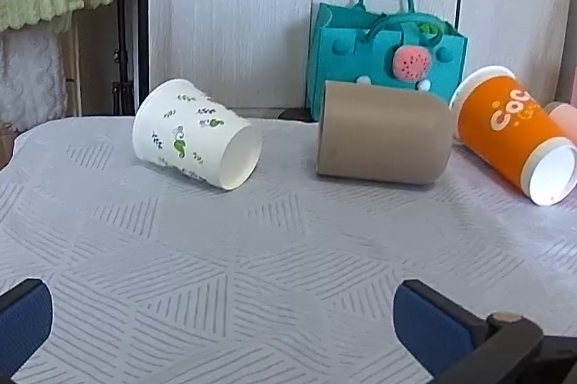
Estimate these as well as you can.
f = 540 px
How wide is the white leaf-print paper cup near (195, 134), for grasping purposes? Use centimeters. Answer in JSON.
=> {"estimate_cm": 6.0}
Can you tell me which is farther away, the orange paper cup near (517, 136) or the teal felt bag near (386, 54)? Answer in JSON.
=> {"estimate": "teal felt bag"}
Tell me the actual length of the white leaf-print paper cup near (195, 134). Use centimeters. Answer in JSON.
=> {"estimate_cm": 9.8}
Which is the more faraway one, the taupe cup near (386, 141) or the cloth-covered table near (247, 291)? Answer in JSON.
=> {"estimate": "taupe cup"}
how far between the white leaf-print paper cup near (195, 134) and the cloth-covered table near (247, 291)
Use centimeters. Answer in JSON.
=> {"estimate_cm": 13.6}
